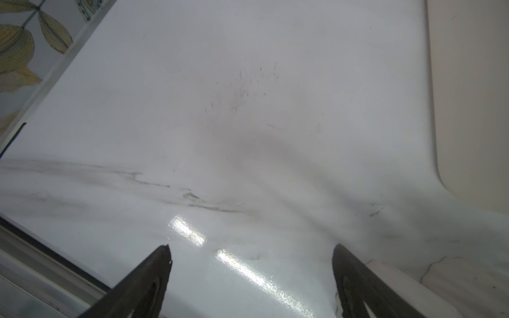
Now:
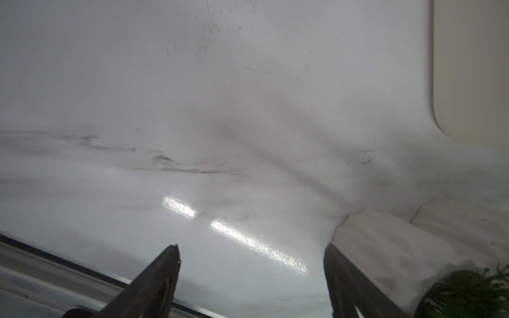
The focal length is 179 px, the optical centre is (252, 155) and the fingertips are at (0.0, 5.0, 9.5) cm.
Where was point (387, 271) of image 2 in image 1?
out of view
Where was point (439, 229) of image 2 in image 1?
[450, 292]
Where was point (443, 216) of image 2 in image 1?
[453, 278]
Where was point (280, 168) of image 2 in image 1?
[292, 213]
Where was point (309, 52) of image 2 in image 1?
[322, 115]
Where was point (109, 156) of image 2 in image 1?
[148, 190]
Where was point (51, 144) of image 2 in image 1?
[105, 177]
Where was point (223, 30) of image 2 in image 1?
[251, 95]
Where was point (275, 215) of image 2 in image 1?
[285, 257]
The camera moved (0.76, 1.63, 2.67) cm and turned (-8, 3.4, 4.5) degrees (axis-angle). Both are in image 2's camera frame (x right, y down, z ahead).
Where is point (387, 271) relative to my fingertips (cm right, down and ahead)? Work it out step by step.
In image 1: out of view, so can't triangulate
Depth ≈ 13.7 cm
Right of the camera ≈ 10.4 cm
Down from the camera ≈ 8.4 cm
From the fingertips = (right, down, depth) − fingertips = (10.4, 8.4, 13.7) − (0.0, 5.0, 9.5) = (10.4, 3.4, 4.2) cm
Is that point where the fingertips would close? no
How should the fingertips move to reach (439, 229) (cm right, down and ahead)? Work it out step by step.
In image 1: (450, 292)
Lens distortion: small
Without the rotation = (450, 292) rotated by (8, -3.4, -4.5) degrees = (421, 237)
Shift in x = 421 − 439 = -18 px
Pixels from centre = 421 − 252 = 169 px
Depth = (focal length × move right − pixels from centre × move ahead) / shift = (179 × 0.76 − 169 × 2.67) / (-18) = (136.04 − 451.23) / (-18) = -315.19 / (-18) = 17.5 cm
Right of the camera ≈ 18.5 cm
Down from the camera ≈ 6.9 cm
From the fingertips = (right, down, depth) − fingertips = (18.5, 6.9, 17.5) − (0.0, 5.0, 9.5) = (18.5, 1.9, 8.0) cm
Is that point where the fingertips would close? no
